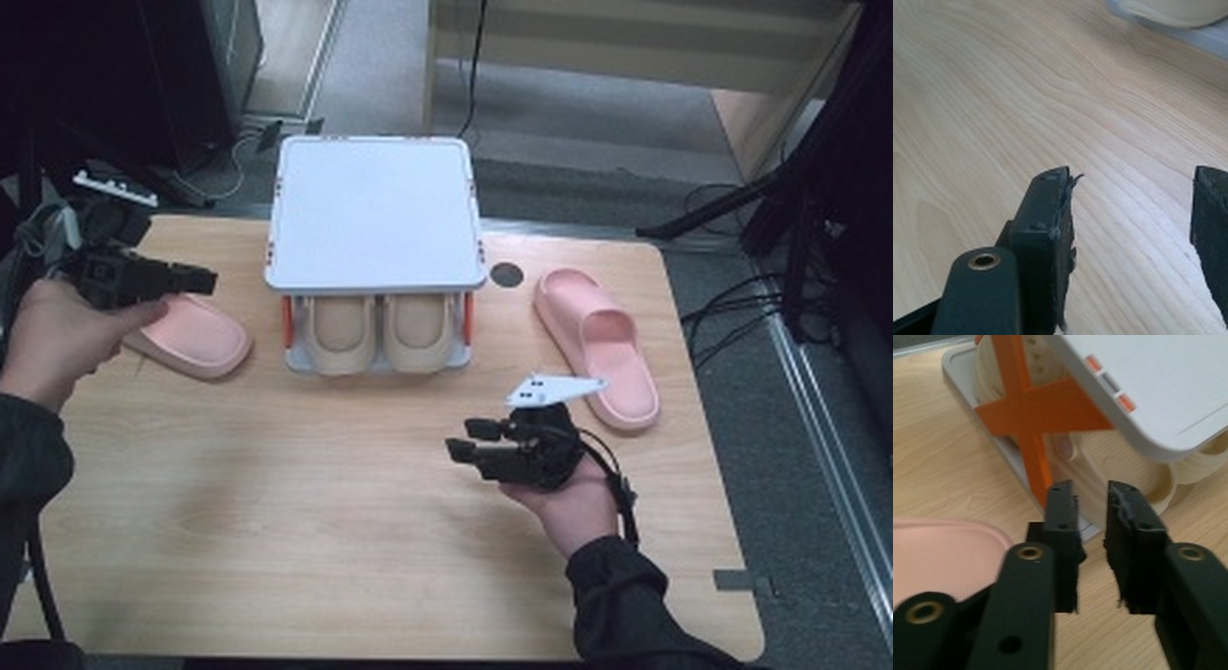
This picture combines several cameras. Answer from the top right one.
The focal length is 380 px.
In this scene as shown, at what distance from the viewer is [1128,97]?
0.246 metres

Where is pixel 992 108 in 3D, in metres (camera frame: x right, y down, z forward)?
(-0.048, -0.043, 0.285)

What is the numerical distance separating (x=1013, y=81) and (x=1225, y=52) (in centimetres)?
15.2

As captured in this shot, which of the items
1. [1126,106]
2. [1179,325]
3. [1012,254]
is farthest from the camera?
[1126,106]

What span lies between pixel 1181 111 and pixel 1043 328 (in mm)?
177

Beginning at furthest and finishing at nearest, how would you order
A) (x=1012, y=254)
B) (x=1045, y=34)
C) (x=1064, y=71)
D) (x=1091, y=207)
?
(x=1045, y=34)
(x=1064, y=71)
(x=1091, y=207)
(x=1012, y=254)

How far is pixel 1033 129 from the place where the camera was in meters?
0.258

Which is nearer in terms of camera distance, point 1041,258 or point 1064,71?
point 1041,258

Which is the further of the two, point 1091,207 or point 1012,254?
point 1091,207

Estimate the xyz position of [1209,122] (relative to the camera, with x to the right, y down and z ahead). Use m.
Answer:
(0.085, -0.026, 0.212)

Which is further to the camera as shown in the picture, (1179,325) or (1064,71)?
(1064,71)

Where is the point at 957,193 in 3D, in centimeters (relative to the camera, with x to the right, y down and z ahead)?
(-6.4, 1.6, 24.8)

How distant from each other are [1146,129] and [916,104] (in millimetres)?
192

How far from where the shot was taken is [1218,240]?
3.20 inches

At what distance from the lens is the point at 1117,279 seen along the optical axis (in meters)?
0.179

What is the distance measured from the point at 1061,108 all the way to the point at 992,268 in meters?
0.200

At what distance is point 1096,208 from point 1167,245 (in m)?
0.044

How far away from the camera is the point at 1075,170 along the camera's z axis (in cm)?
22.6

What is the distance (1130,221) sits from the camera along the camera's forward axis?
0.194 metres

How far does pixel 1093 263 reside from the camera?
0.188m

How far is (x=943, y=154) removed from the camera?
274 millimetres

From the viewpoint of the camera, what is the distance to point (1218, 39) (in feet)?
0.764
